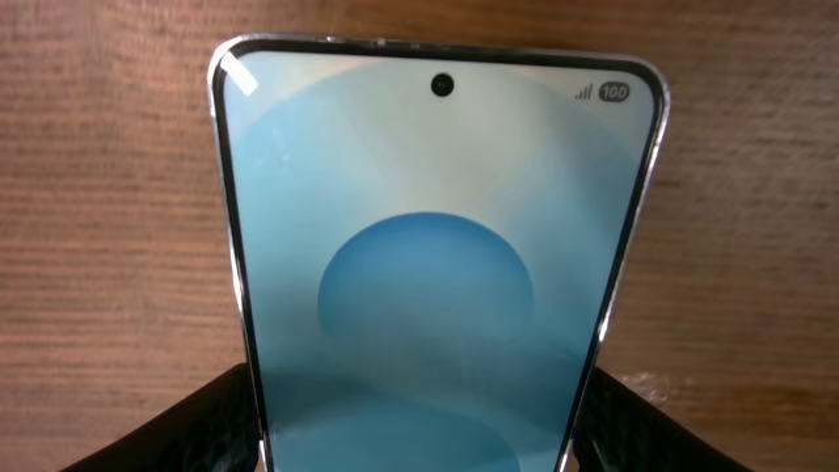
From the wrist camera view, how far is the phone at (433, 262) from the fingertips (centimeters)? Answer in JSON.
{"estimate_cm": 3.5}
